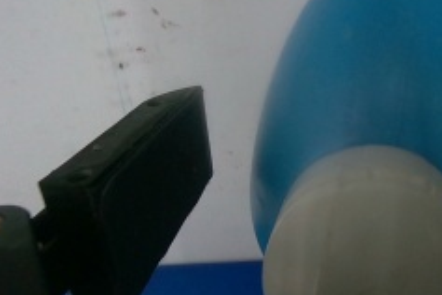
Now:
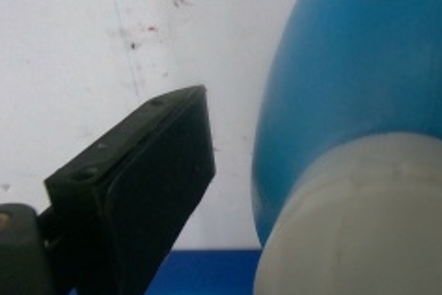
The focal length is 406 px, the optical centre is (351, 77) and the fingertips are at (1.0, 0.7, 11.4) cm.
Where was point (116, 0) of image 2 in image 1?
[105, 22]
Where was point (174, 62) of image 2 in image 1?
[161, 81]
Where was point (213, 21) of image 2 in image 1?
[200, 42]
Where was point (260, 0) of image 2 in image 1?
[245, 22]
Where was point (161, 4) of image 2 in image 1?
[149, 26]
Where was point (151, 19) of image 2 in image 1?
[140, 40]
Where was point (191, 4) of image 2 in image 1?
[178, 26]
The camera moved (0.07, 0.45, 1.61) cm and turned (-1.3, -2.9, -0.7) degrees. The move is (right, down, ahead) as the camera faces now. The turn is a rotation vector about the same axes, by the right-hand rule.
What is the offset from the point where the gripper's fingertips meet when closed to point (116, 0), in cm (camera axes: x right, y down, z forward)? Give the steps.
Same point in image 1: (105, 22)
Lens distortion: small
Corrected for the turn = (105, 22) rotated by (1.3, 2.9, 0.7) degrees = (132, 11)
Shift in x = 132 − 116 = 16 px
Pixels from centre = 132 − 351 = -219 px
Depth = (focal length × move right − pixels from centre × move ahead) / shift = (406 × 0.07 − (-219) × 1.61) / 16 = (28.42 − (-352.59)) / 16 = 381.01 / 16 = 23.8 cm
Right of the camera = (x − centre x) × depth / focal length = (116 − 351) × 23.8 / 406 = -13.8 cm
Down from the camera = (y − centre y) × depth / focal length = (0 − 77) × 23.8 / 406 = -4.5 cm
From the fingertips = (right, down, depth) − fingertips = (-13.8, -4.5, 23.8) − (1.0, 0.7, 11.4) = (-14.8, -5.2, 12.4) cm
Between the fingers? no
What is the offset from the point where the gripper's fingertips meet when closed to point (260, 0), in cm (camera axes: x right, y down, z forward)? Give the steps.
Same point in image 1: (245, 22)
Lens distortion: small
Corrected for the turn = (245, 22) rotated by (1.3, 2.9, 0.7) degrees = (267, 12)
Shift in y = 12 − 0 = 12 px
Pixels from centre = 12 − 77 = -65 px
Depth = (focal length × move down − pixels from centre × move ahead) / shift = (406 × 0.45 − (-65) × 1.61) / 12 = (182.7 − (-104.65)) / 12 = 287.35 / 12 = 23.9 cm
Right of the camera = (x − centre x) × depth / focal length = (260 − 351) × 23.9 / 406 = -5.4 cm
Down from the camera = (y − centre y) × depth / focal length = (0 − 77) × 23.9 / 406 = -4.5 cm
From the fingertips = (right, down, depth) − fingertips = (-5.4, -4.5, 23.9) − (1.0, 0.7, 11.4) = (-6.4, -5.2, 12.5) cm
Between the fingers? no
